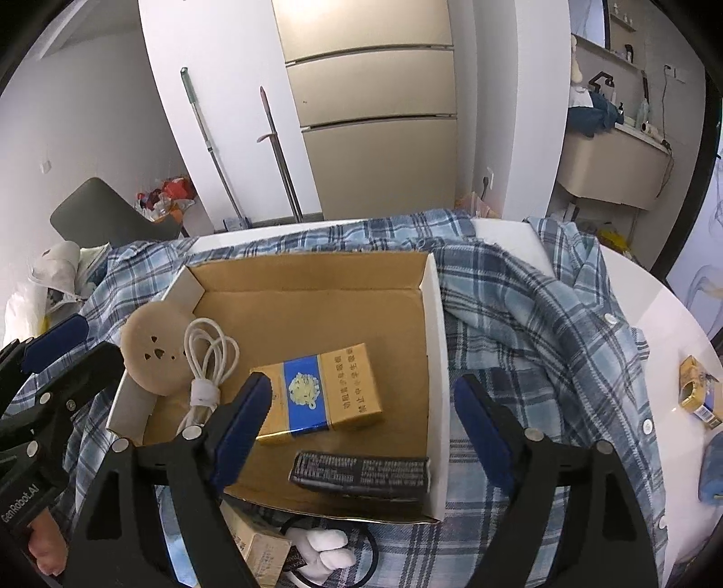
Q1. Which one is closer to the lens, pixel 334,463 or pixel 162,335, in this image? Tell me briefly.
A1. Pretty sure it's pixel 334,463.

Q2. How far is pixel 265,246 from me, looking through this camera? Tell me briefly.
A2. Around 302 mm.

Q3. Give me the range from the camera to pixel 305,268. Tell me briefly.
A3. It's roughly 234 mm from the lens.

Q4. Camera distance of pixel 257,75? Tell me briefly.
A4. That's 958 mm.

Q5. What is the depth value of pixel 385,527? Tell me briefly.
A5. The depth is 124 mm.

